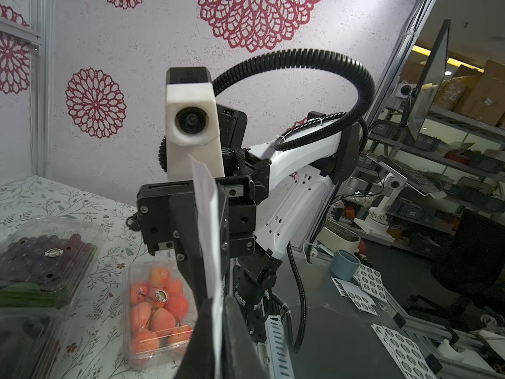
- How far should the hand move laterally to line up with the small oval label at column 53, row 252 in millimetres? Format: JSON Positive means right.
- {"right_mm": -304}
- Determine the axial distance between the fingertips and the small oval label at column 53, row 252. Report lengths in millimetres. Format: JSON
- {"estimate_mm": 225}
